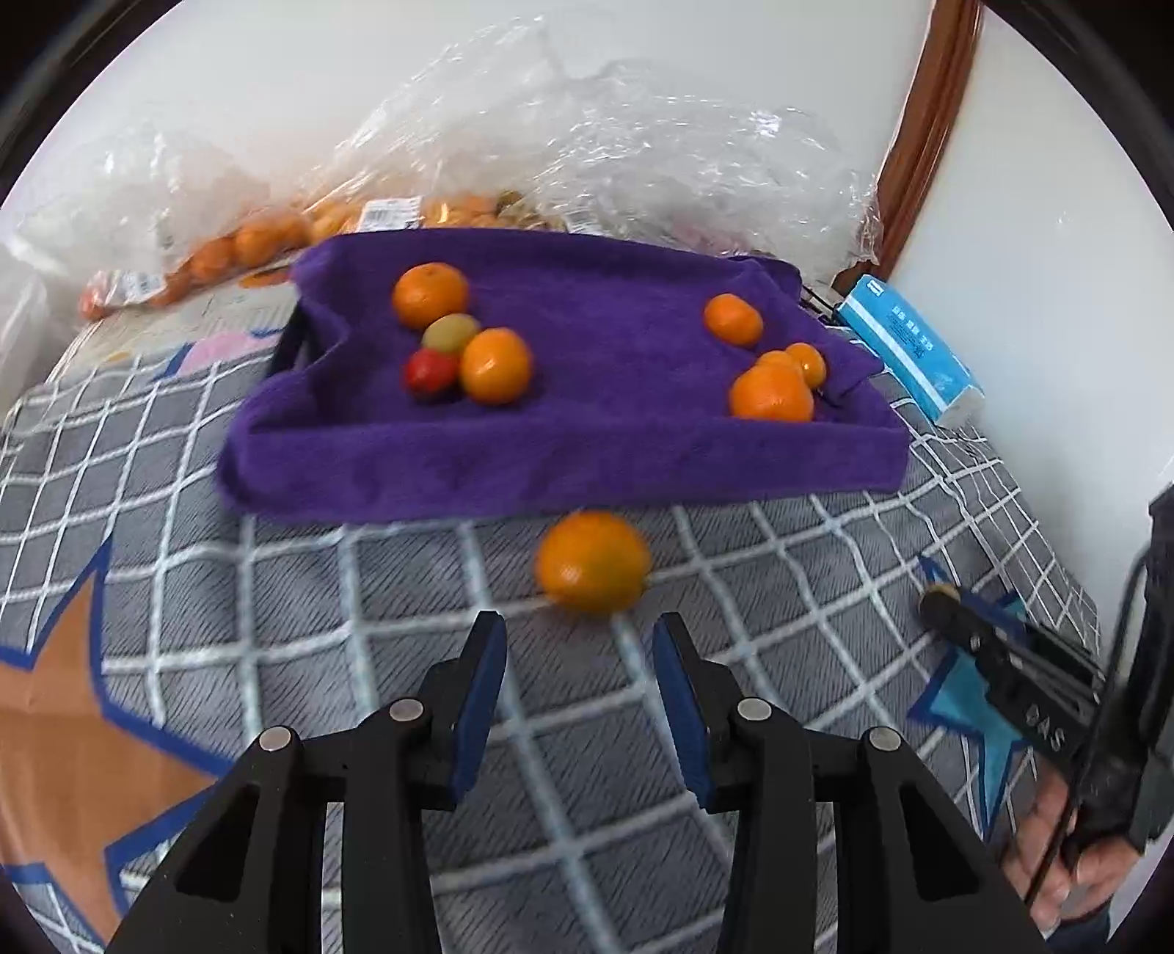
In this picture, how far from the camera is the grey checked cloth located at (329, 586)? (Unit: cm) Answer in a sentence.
In this image, the depth of the grey checked cloth located at (329, 586) is roughly 12.8 centimeters.
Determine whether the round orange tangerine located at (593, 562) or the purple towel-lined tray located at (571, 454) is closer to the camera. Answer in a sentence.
Of the round orange tangerine located at (593, 562) and the purple towel-lined tray located at (571, 454), the camera is closer to the round orange tangerine.
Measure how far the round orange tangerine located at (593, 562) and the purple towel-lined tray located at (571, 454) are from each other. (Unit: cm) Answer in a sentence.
The Euclidean distance from the round orange tangerine located at (593, 562) to the purple towel-lined tray located at (571, 454) measures 4.1 centimeters.
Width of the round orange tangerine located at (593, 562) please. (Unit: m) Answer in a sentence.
The physical width of the round orange tangerine located at (593, 562) comes out to 0.035 meters.
